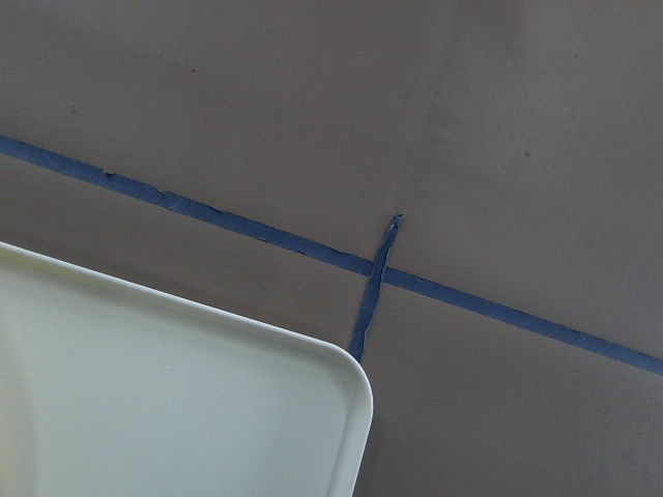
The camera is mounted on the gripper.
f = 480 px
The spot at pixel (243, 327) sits 264 mm from the camera.
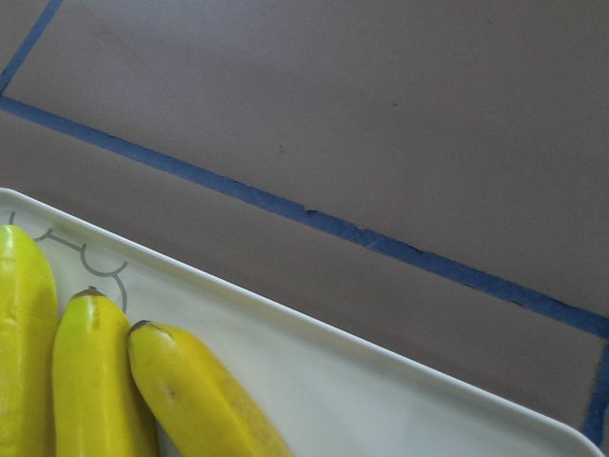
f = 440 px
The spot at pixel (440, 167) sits 243 mm from the camera.
